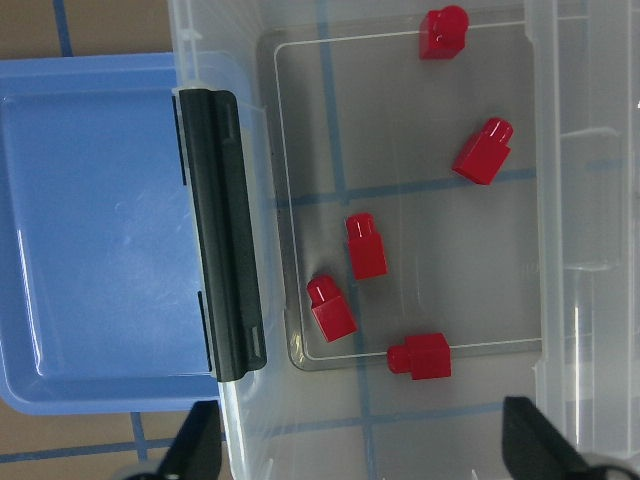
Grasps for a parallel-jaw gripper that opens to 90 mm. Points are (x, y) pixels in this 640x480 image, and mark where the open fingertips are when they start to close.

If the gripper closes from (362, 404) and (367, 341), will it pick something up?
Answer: No

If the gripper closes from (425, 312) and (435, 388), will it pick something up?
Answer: Yes

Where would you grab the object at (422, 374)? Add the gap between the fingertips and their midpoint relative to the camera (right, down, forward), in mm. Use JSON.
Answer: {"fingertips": [[378, 353], [452, 346]], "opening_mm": 73, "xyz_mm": [91, 107, 458]}

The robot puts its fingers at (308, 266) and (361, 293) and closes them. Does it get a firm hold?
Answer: No

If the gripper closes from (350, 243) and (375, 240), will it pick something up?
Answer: No

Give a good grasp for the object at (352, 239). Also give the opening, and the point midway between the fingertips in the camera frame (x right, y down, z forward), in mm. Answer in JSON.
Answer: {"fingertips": [[336, 247], [390, 237]], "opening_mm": 52, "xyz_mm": [39, 0, 440]}

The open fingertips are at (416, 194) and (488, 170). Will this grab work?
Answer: No

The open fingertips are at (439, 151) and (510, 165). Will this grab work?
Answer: Yes

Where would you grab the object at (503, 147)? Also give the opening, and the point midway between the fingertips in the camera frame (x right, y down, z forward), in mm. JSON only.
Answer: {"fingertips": [[456, 136], [504, 165]], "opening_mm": 53, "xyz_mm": [146, -84, 427]}

